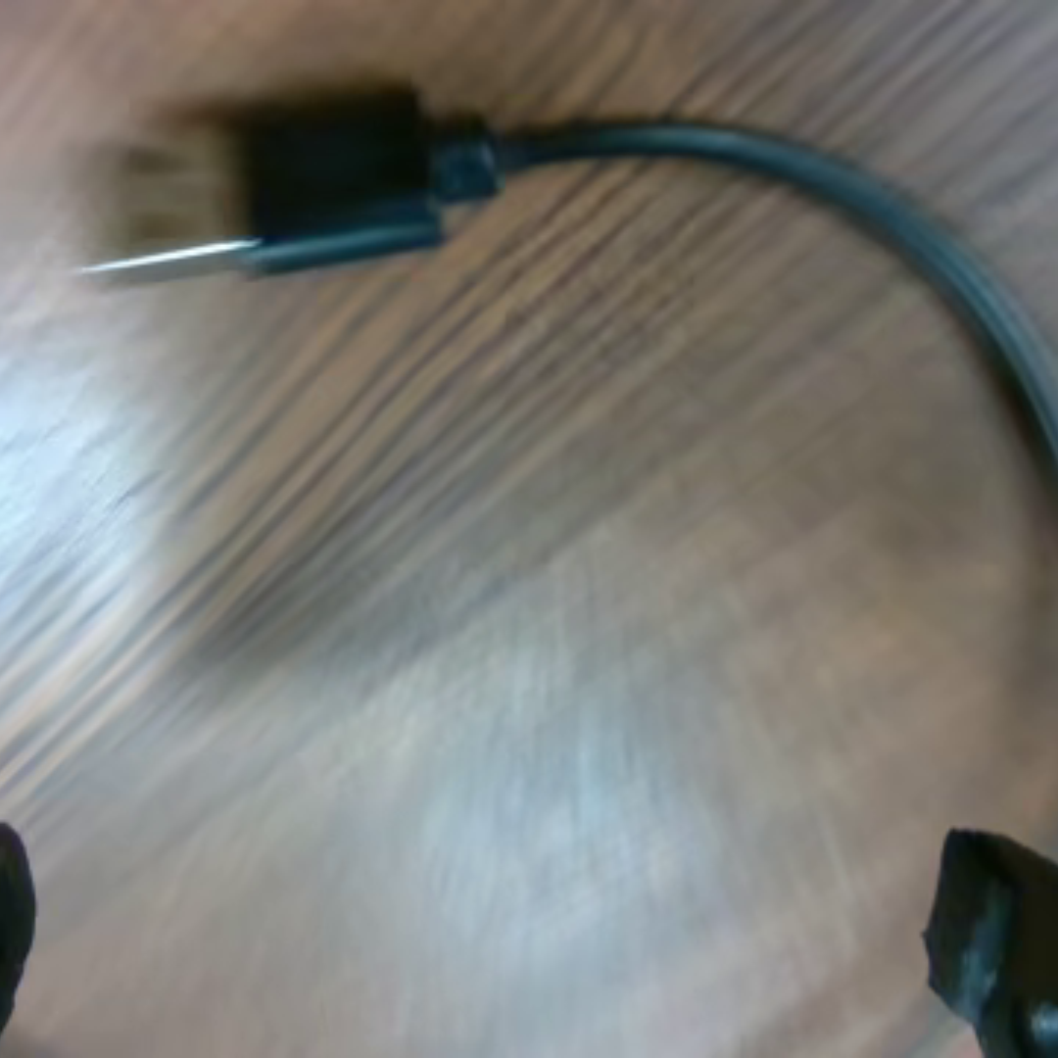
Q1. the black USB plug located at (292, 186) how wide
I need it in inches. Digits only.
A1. 0.6

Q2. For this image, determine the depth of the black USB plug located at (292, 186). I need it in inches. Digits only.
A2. 3.5

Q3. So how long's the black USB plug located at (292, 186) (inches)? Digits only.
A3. 1.4

